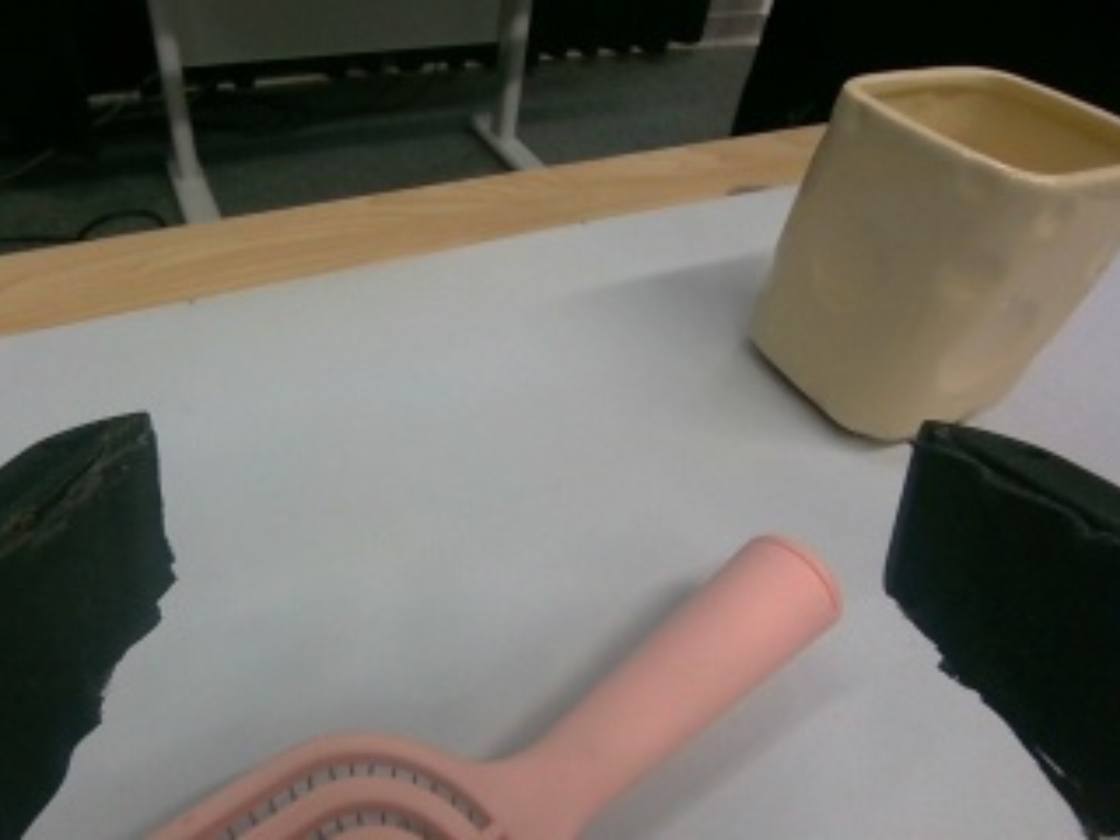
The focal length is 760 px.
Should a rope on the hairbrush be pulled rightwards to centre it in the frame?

yes

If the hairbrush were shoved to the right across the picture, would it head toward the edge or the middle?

the middle

